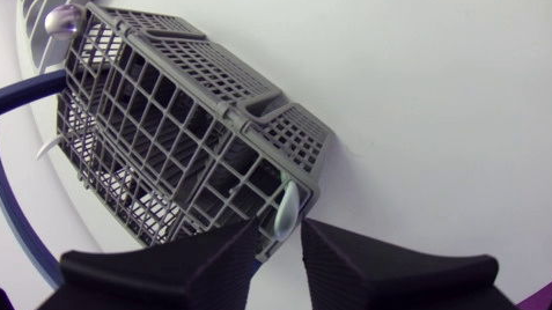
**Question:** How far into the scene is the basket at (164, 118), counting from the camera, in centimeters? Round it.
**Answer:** It's roughly 14 centimeters from the lens.

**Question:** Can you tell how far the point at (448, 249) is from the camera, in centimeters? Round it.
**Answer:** It's about 23 centimeters away.

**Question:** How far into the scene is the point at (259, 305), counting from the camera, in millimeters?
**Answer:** Roughly 349 millimeters.

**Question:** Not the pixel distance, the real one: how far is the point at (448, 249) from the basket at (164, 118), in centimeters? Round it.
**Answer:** About 30 centimeters apart.

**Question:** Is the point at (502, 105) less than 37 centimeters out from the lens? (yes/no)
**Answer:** Yes

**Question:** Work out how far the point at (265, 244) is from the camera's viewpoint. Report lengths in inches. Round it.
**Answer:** Maybe 6 inches.

